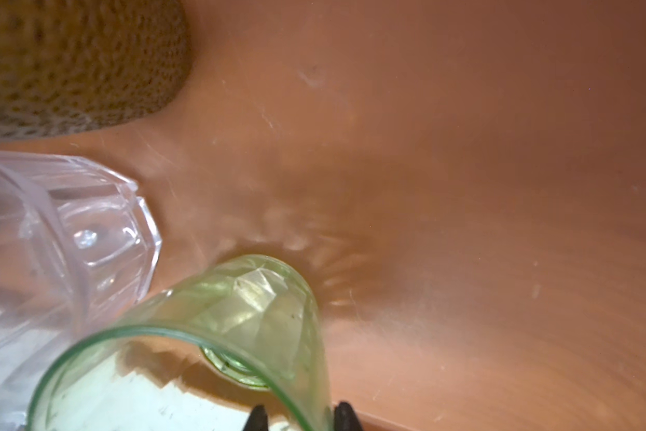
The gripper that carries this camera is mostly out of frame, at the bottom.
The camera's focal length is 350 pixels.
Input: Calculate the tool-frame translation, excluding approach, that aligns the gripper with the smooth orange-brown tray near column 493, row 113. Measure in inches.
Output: right 2.9 in, up 2.5 in
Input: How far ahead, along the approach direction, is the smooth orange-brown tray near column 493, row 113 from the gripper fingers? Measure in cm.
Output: 6.5 cm
